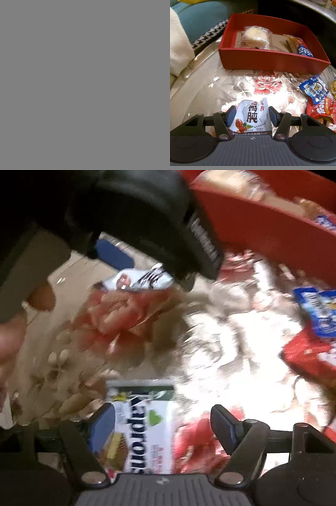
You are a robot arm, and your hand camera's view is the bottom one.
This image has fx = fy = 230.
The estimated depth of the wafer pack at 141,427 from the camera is 18.2 centimeters.
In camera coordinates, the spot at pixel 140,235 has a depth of 8.8 centimeters.
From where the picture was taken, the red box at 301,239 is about 20.2 centimeters away.
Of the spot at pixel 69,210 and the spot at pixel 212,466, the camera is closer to the spot at pixel 69,210.
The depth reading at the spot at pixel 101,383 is 21.2 centimeters.
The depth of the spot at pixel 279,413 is 16.7 centimeters.
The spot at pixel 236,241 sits 25.4 centimeters from the camera.
